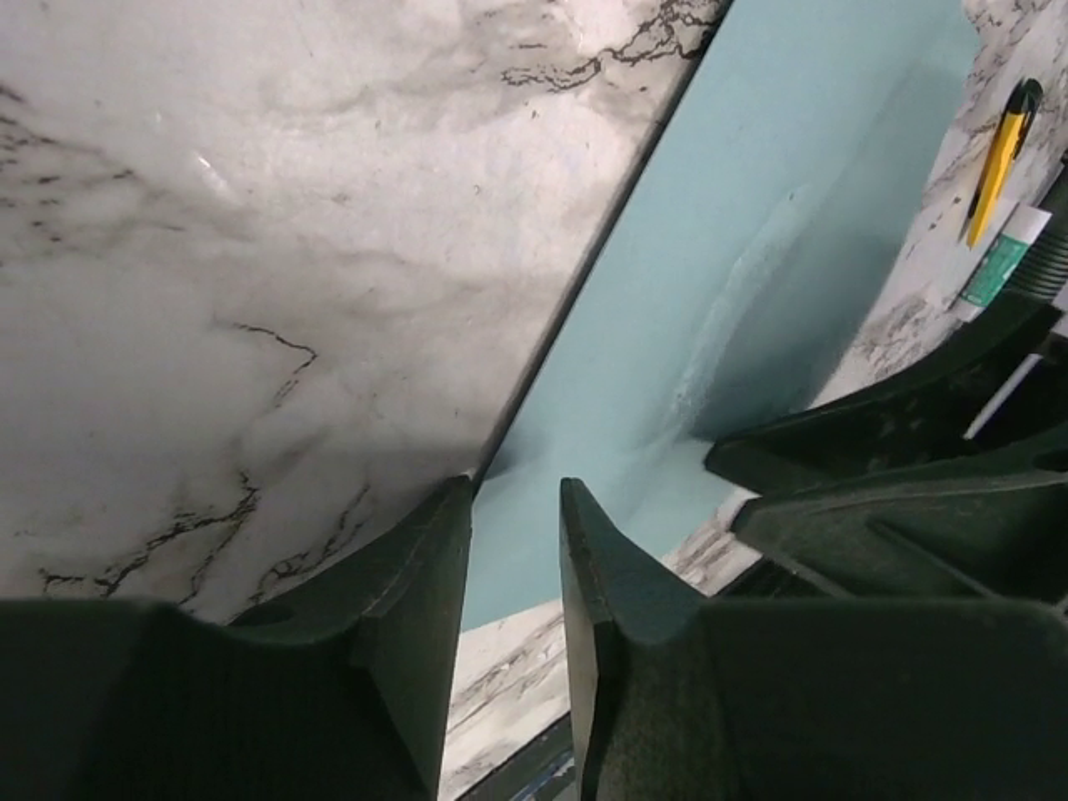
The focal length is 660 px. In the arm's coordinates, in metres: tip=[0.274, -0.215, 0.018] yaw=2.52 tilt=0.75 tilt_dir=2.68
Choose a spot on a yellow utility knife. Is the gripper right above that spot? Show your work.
Yellow utility knife: at (1025, 99)
Where the gripper would land: (488, 472)
Error right in the picture ≈ 0.291 m
Error up in the picture ≈ 0.021 m
Picture right, in the arm's axes = (cos(yaw), sin(yaw)) = (cos(2.52), sin(2.52)) = (-0.813, 0.582)
Picture up, in the arm's axes = (-sin(yaw), cos(yaw)) = (-0.582, -0.813)
Move = error right × picture right + error up × picture up = 0.291 × (-0.813, 0.582) + 0.021 × (-0.582, -0.813) = (-0.249, 0.152) m
New position = tip + move = (0.274, -0.215) + (-0.249, 0.152) = (0.025, -0.063) m
Distance to move = √((-0.249)² + 0.152²) = 0.292 m
Lined up (within 0.02 m)? 0.292 ≥ 0.02, so no
